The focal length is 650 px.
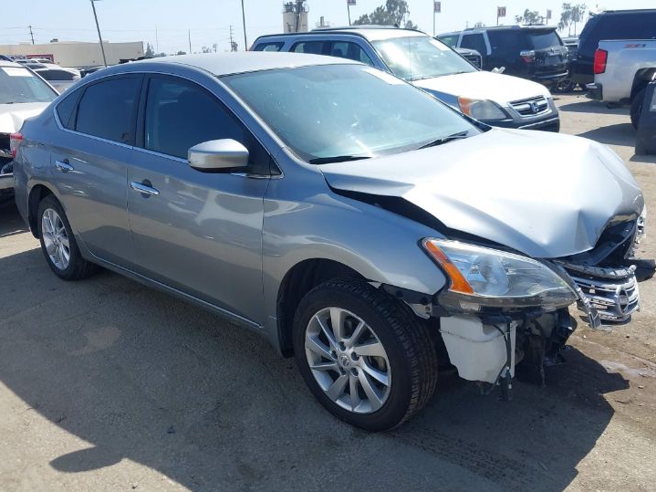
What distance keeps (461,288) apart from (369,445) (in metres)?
0.94

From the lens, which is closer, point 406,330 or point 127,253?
point 406,330

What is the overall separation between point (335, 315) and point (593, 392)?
4.83ft

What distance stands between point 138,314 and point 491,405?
8.58ft

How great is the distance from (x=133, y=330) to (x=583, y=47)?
1271 cm

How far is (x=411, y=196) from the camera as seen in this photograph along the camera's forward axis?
2924mm

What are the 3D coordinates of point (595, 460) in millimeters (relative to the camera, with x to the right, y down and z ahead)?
(1200, 962, 2953)

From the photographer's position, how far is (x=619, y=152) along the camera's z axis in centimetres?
960

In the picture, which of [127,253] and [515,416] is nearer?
[515,416]

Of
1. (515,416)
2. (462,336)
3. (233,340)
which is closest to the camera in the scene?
(462,336)

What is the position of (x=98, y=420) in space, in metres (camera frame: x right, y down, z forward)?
(-1.22, 0.93, 3.43)

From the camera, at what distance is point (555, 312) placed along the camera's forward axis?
2970 millimetres

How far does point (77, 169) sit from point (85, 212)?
1.06 ft

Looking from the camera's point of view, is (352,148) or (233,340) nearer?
(352,148)

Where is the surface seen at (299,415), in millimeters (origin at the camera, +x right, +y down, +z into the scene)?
(-148, 886, 3393)

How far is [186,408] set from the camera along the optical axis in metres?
3.52

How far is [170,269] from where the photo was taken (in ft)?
13.3

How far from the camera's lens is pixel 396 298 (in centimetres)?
295

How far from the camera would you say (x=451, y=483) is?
2.84 m

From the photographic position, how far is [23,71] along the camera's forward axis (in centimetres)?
846

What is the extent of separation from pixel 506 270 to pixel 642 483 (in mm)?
1078

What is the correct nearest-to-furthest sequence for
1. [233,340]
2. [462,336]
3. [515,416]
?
[462,336] → [515,416] → [233,340]

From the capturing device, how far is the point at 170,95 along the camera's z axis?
13.3ft
